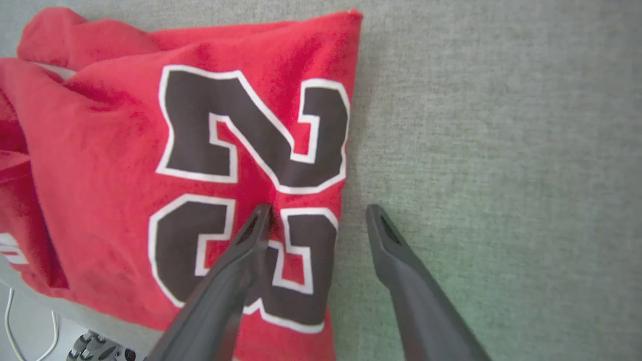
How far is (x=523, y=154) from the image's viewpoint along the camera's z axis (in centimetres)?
8.8

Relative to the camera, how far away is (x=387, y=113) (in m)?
0.10

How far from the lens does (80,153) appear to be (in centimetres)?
10.0

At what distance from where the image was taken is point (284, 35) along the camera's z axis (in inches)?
3.62

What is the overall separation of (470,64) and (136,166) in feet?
0.45

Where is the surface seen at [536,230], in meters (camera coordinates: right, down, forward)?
(0.079, 0.019, 0.087)

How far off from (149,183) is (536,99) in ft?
0.49

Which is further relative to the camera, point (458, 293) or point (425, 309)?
point (458, 293)

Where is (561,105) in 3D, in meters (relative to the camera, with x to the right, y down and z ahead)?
(0.087, -0.027, 0.085)

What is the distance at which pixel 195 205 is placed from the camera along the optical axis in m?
0.10

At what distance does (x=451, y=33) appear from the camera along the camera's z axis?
0.314 ft

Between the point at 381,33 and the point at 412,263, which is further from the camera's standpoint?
the point at 381,33

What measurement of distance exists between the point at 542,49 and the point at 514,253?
7.6 cm

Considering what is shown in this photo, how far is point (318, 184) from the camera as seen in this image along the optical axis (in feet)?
0.31

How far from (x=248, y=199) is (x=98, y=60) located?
10.9 centimetres

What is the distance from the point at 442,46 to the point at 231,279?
0.371ft

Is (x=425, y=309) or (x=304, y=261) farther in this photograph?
(x=304, y=261)

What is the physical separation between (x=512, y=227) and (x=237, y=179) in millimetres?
106

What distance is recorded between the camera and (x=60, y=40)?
0.13 metres

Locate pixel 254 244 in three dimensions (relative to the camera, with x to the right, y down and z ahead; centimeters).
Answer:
(-2.2, 2.2, 8.2)

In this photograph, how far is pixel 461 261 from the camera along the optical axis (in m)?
0.09
